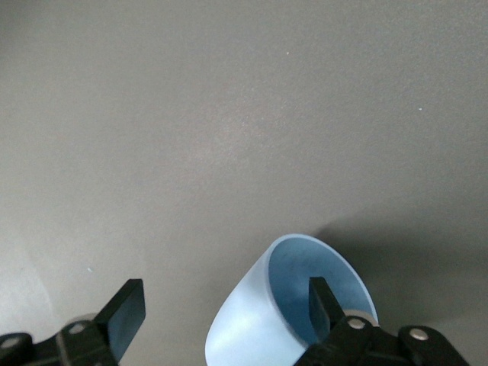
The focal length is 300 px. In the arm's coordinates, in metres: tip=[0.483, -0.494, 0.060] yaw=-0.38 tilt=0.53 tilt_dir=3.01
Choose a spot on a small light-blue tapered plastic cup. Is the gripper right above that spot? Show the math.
Small light-blue tapered plastic cup: at (261, 327)
Spot straight below the gripper: (229, 296)
Offset right in the image ≈ 0.027 m
Offset up in the image ≈ -0.001 m
Image right, in the arm's axes = (cos(yaw), sin(yaw)) = (cos(-0.38), sin(-0.38)) = (0.929, -0.371)
Image up, in the arm's axes = (-sin(yaw), cos(yaw)) = (0.371, 0.929)
Move = offset right × image right + offset up × image up = 0.027 × (0.929, -0.371) + (-0.001) × (0.371, 0.929) = (0.025, -0.011) m
Goal = tip + move = (0.483, -0.494) + (0.025, -0.011) = (0.508, -0.505) m
Length of the move = √(0.025² + (-0.011)²) = 0.027 m
Lined up (within 0.02 m)? 0.027 ≥ 0.02, so no
